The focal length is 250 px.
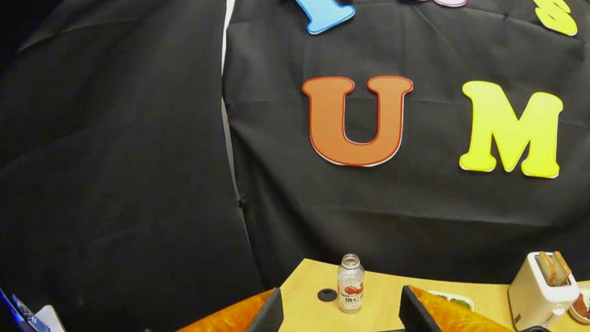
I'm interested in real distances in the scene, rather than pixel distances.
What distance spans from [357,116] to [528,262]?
26.14 inches

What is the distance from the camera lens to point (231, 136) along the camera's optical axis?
2.784 feet

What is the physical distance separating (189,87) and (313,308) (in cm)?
80.8

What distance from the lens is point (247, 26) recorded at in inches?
29.30

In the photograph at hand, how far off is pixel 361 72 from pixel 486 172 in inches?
19.35

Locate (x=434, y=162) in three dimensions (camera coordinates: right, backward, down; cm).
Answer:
(38.4, -60.4, -2.1)

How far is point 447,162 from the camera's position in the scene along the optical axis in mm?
588

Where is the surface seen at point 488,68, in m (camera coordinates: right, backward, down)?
(0.509, -0.475, -0.340)

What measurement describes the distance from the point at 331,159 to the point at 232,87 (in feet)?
1.480

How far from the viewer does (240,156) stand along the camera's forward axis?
856 mm

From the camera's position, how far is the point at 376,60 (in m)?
0.618

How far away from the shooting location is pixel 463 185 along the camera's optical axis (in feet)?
1.880

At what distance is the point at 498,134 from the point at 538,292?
493 millimetres

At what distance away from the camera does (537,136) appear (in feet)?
1.435

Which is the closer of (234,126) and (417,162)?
(417,162)

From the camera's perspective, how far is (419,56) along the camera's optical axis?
0.560m

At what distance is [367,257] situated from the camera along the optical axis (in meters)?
0.726

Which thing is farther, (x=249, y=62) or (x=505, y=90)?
(x=249, y=62)

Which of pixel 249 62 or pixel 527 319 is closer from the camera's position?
pixel 527 319

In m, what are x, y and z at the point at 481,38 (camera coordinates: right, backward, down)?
(0.489, -0.456, -0.448)

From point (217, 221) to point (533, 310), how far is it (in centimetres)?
98.2
